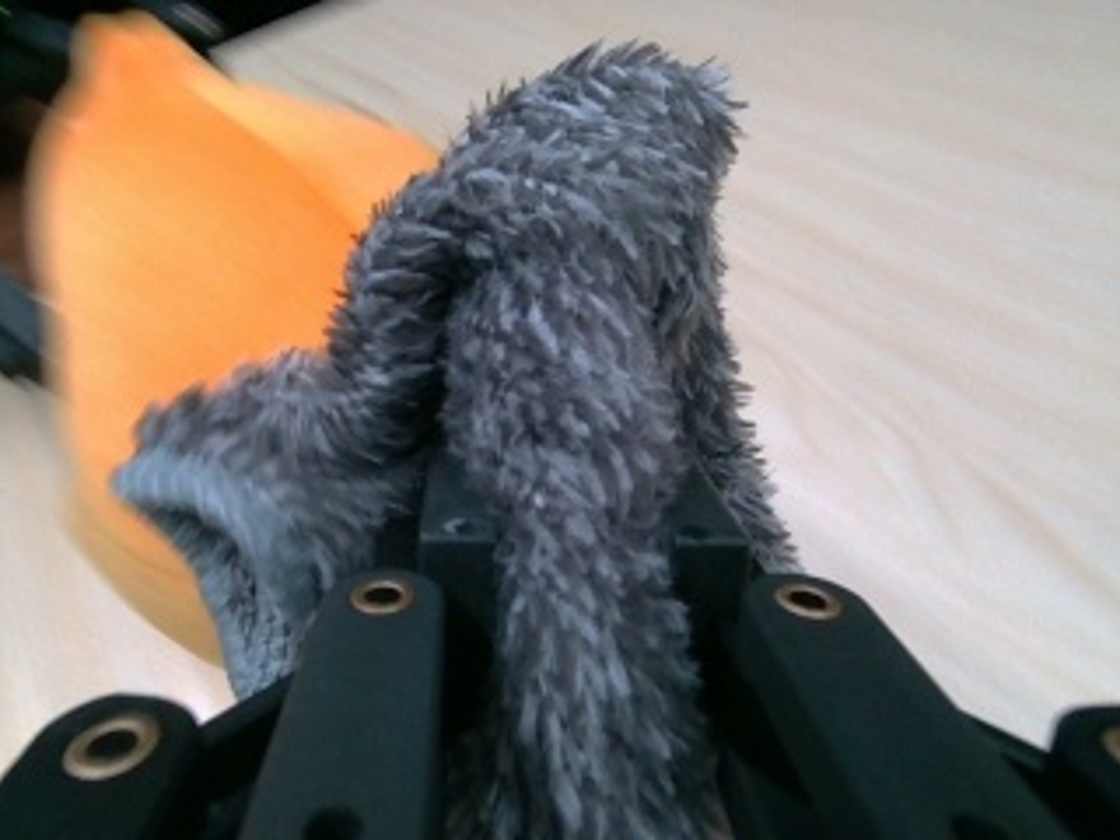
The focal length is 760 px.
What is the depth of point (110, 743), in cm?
5.7
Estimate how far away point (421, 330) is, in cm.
8.5
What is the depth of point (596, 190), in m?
0.078
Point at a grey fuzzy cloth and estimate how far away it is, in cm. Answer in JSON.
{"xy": [558, 330], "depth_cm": 7.6}
